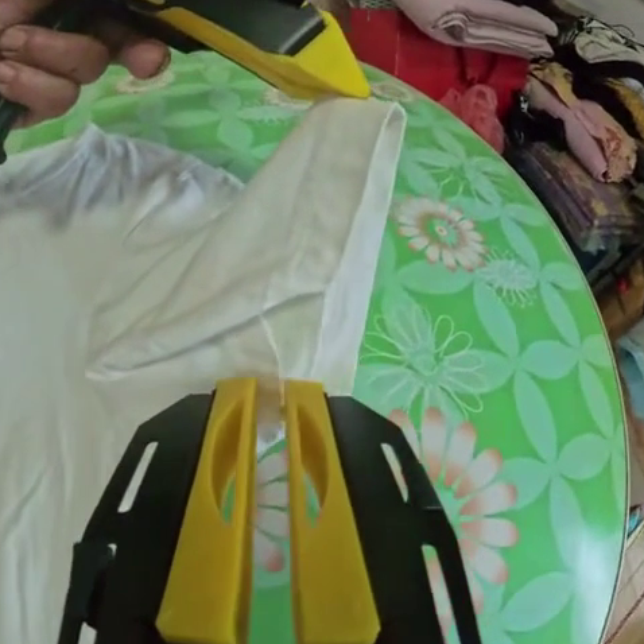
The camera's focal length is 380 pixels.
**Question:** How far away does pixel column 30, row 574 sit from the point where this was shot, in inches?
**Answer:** approx. 5.1 inches

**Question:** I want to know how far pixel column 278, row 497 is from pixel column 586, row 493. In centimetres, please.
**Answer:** approx. 22.8 centimetres

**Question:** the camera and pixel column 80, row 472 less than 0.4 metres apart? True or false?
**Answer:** true

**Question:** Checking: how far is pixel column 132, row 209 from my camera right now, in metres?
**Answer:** approx. 0.277 metres

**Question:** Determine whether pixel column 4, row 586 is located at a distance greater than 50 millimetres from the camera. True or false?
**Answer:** true

